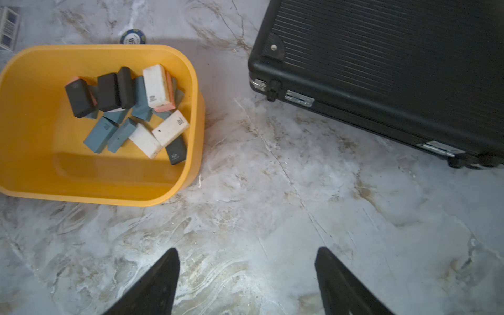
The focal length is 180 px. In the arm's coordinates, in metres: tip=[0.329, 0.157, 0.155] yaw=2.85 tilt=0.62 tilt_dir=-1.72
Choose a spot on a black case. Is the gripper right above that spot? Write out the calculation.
Black case: at (382, 68)
Spot straight below the gripper: (259, 214)
Error right in the picture ≈ 0.127 m
Error up in the picture ≈ 0.145 m
Picture right, in the arm's axes = (cos(yaw), sin(yaw)) = (cos(2.85), sin(2.85)) = (-0.958, 0.287)
Picture up, in the arm's axes = (-sin(yaw), cos(yaw)) = (-0.287, -0.958)
Move = error right × picture right + error up × picture up = 0.127 × (-0.958, 0.287) + 0.145 × (-0.287, -0.958) = (-0.163, -0.102) m
Goal = tip + move = (0.329, 0.157) + (-0.163, -0.102) = (0.166, 0.055) m
Length of the move = √((-0.163)² + (-0.102)²) = 0.192 m
Lined up (within 0.02 m)? 0.192 ≥ 0.02, so no
